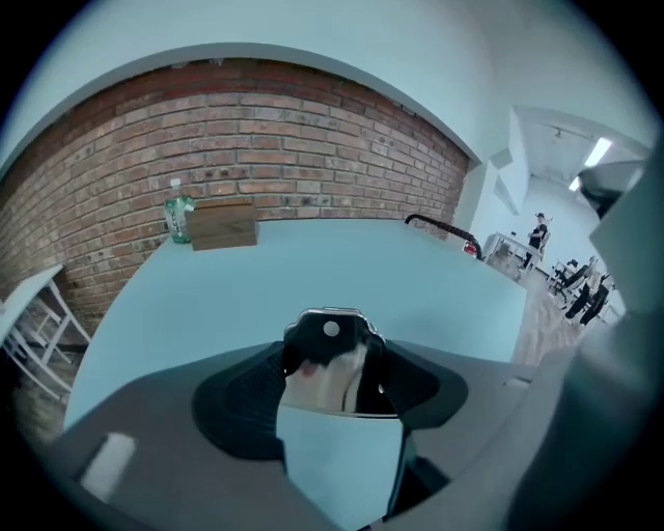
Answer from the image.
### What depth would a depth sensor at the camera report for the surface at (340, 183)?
68.7 cm.

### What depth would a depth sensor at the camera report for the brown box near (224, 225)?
35.9 cm.

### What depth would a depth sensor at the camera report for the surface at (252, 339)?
19.2 cm.

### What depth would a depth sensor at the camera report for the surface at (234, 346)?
17.8 cm.

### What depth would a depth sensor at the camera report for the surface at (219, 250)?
37.4 cm.

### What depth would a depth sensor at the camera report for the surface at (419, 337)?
21.9 cm.

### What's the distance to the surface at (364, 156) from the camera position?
66.1 cm.

